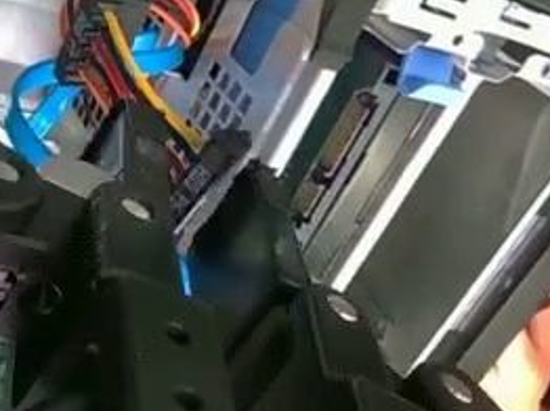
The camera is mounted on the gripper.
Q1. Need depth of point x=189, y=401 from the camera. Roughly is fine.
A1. 8cm

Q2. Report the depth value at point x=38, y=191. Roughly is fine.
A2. 11cm

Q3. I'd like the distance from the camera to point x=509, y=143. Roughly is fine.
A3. 27cm

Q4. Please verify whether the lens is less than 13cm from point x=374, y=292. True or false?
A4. False

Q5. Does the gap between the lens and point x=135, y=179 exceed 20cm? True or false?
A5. False

